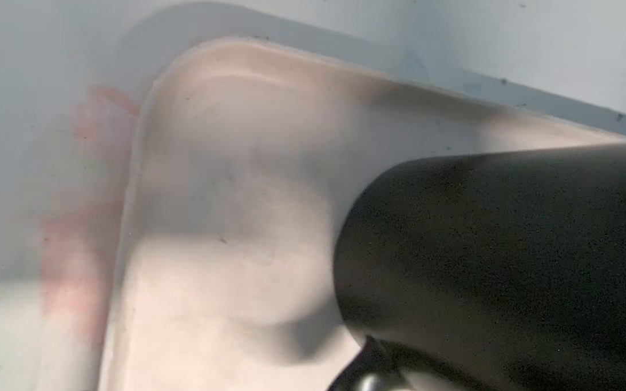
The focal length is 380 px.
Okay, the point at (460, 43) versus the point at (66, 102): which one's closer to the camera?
the point at (66, 102)
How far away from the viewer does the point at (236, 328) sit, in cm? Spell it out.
fourteen centimetres
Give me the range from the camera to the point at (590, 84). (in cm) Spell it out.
twenty-two centimetres
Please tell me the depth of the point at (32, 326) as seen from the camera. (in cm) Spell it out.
ten centimetres
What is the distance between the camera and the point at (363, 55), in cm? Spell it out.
sixteen centimetres
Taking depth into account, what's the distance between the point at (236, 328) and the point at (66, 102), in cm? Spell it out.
nine centimetres
